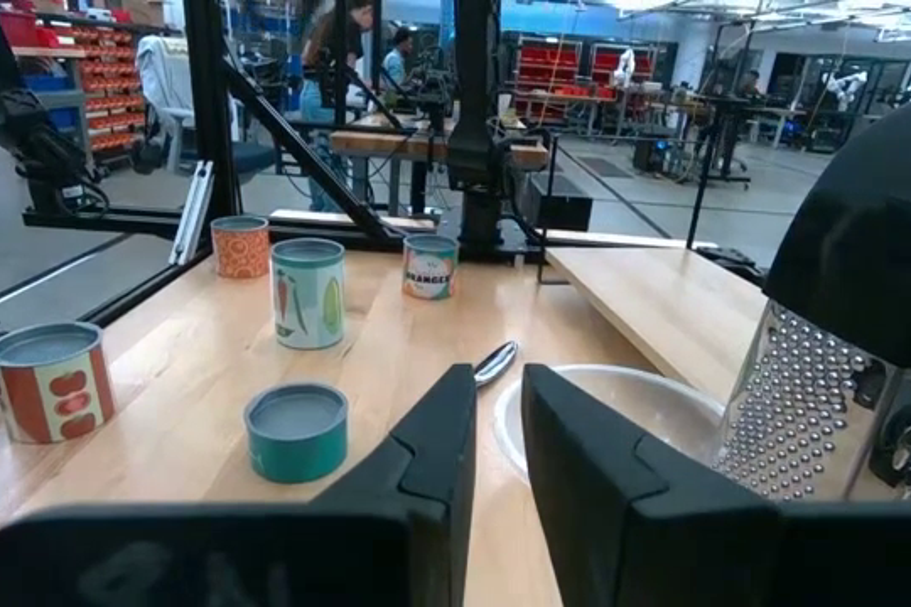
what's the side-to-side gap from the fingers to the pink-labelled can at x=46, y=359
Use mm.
Left 274 millimeters.
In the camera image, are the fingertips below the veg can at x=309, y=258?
Yes.
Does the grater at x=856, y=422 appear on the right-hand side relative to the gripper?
Yes.
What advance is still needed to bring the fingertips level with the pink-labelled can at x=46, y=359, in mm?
~220 millimeters.
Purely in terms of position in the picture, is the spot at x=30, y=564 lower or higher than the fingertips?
Lower.
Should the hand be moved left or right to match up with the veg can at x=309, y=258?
Left.
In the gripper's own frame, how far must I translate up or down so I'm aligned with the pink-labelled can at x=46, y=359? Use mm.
Down 103 millimeters.
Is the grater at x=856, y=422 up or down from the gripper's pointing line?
Down.
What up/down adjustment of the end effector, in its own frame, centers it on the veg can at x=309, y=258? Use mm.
Down 84 millimeters.
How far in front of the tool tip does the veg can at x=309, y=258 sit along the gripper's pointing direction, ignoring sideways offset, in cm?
~39.2 centimeters.
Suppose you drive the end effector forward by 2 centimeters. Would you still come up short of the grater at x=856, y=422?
Yes.
